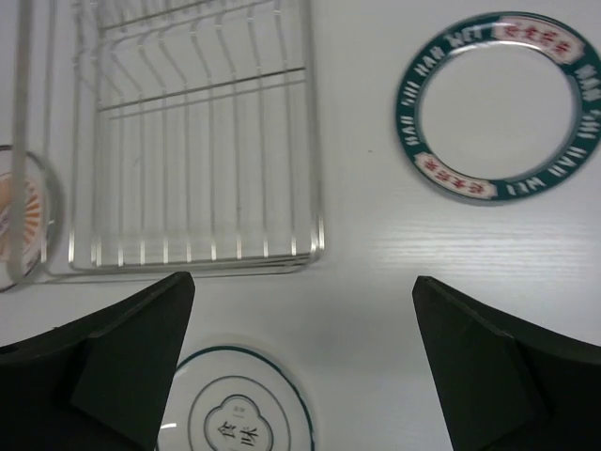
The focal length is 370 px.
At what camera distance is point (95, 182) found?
467 millimetres

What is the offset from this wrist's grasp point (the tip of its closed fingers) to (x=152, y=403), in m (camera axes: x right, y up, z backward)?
(-0.044, -0.031, 0.038)

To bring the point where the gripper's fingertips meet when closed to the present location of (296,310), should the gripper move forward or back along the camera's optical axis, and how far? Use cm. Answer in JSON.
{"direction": "forward", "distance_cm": 22.9}

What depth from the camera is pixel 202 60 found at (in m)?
0.439

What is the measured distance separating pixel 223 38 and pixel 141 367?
1.407 feet

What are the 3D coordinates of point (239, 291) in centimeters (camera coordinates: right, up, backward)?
(-7.2, -6.6, -39.6)

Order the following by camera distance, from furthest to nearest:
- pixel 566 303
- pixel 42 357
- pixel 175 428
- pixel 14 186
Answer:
pixel 14 186, pixel 175 428, pixel 566 303, pixel 42 357

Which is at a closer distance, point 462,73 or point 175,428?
point 462,73

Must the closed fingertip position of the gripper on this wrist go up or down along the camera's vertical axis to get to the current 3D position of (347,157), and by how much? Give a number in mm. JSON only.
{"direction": "up", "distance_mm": 96}

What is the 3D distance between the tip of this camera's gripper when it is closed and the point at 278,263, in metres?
0.239

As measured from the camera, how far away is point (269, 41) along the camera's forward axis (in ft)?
1.373

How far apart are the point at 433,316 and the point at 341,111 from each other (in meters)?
0.302

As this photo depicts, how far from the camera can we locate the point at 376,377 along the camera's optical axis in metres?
0.349

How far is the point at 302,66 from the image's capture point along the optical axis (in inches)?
15.90

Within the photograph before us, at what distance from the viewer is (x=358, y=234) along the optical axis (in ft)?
1.207

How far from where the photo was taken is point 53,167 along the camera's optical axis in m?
0.490

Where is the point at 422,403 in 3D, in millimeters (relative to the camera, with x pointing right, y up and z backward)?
(105, -159, -336)

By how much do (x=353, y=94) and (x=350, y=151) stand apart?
6.2cm

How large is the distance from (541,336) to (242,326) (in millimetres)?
340

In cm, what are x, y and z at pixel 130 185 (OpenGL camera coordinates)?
(-21.7, 5.5, -45.0)

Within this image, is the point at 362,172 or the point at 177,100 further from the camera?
the point at 177,100

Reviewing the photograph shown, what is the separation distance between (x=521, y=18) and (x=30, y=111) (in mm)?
616

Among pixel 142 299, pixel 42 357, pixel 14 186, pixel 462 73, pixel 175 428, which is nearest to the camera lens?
pixel 42 357

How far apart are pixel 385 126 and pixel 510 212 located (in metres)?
0.143

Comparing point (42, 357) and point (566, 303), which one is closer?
point (42, 357)

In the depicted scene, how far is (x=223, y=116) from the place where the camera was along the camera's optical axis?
1.392 ft

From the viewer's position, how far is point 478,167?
344mm
